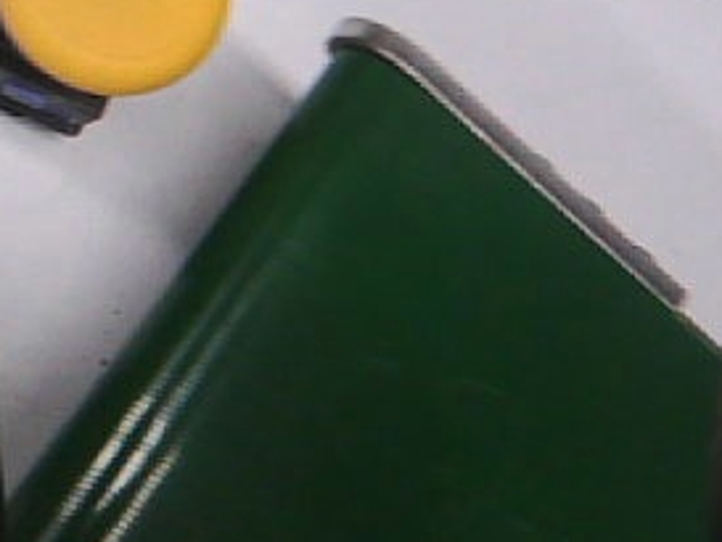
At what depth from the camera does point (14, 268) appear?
265mm

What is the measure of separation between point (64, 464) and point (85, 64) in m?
0.063

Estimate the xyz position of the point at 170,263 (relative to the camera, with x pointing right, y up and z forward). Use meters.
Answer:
(-0.040, 0.002, 0.277)

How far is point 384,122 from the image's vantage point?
0.733 ft

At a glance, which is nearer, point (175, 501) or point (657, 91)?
point (175, 501)

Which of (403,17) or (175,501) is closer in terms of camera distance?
(175,501)

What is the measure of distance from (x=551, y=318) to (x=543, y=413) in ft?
0.056

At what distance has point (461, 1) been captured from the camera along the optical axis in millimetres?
307

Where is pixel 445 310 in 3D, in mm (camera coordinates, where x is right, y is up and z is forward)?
(15, -7, 229)

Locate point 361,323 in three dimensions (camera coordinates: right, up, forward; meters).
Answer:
(0.000, -0.009, 0.222)

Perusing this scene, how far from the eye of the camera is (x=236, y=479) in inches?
8.41

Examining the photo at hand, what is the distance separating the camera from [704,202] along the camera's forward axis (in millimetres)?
338

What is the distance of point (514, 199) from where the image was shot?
233 mm

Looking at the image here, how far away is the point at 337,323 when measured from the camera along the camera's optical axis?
0.722 ft

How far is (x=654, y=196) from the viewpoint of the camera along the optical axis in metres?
0.331

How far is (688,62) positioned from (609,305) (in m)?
0.118

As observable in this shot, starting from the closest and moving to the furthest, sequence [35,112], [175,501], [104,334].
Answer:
[175,501], [35,112], [104,334]

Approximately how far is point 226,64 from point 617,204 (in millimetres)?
108

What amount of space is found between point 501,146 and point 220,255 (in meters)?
0.054

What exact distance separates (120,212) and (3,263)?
26 millimetres

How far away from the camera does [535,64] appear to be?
31.5 centimetres

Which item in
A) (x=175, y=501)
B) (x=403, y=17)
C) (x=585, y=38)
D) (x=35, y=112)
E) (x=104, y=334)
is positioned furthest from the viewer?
(x=585, y=38)

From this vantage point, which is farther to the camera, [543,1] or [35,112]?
[543,1]
